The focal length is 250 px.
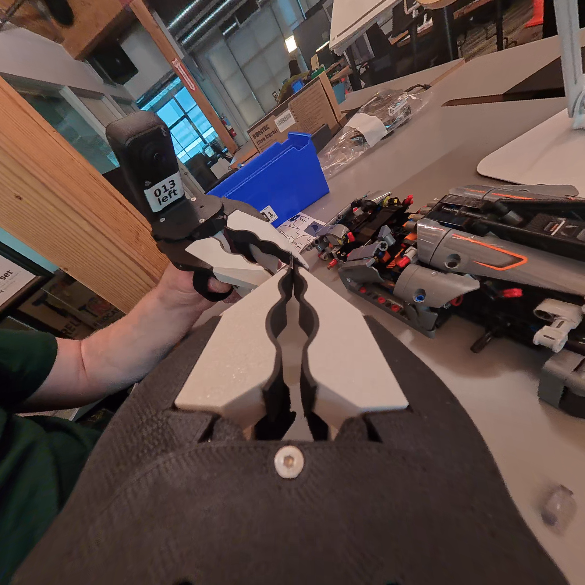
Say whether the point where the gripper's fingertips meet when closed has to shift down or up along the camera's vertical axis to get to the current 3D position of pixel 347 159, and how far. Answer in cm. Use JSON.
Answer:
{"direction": "up", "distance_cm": 25.4}

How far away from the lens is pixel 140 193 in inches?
8.57

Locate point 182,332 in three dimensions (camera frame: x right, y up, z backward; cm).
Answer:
(-15.9, -5.8, -35.4)

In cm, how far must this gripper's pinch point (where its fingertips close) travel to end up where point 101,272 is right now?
65.6

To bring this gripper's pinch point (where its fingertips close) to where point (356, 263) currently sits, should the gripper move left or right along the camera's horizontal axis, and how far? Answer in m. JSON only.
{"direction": "right", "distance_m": 0.051}

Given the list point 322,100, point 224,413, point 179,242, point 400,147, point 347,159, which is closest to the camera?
point 224,413

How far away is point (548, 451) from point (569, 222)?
0.355 feet

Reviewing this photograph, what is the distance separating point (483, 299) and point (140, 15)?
5.647m

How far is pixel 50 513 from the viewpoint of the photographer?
0.242 meters

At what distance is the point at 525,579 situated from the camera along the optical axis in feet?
0.121

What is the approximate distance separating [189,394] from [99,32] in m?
5.829

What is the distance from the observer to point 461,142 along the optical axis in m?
0.336

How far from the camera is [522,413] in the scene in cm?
12.5

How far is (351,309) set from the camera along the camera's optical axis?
0.324 ft

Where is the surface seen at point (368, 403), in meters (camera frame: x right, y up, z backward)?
(0.020, -0.029, -0.064)

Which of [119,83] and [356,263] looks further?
[119,83]

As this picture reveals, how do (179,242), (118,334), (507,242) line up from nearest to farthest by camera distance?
(507,242), (179,242), (118,334)

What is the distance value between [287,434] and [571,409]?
0.523 feet

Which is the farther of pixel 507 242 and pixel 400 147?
pixel 400 147

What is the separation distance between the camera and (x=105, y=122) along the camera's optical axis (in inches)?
147.15

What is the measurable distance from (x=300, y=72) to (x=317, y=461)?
661.2 centimetres

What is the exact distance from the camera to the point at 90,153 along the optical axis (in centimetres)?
349.2

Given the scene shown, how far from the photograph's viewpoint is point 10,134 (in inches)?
18.14

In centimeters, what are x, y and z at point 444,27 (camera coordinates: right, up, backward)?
(43.7, 76.3, -70.8)

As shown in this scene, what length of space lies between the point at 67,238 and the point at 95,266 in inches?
3.08

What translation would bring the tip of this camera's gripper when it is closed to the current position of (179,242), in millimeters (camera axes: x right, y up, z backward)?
(-105, 31, -74)
